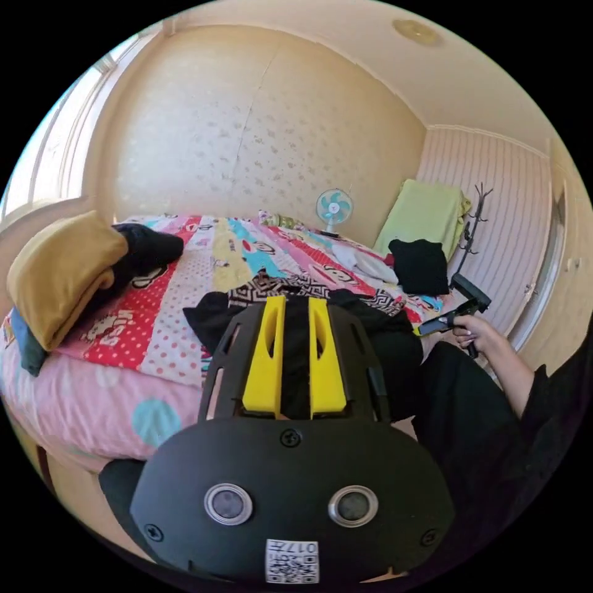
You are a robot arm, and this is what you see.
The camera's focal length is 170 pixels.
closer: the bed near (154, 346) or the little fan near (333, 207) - The bed
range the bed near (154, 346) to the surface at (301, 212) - 185 centimeters
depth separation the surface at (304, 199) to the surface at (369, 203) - 31 centimeters
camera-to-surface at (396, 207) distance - 205 centimeters
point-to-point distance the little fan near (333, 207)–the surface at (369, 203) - 78 centimeters
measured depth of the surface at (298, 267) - 70 centimeters
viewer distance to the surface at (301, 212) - 172 centimeters
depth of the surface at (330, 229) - 173 centimeters
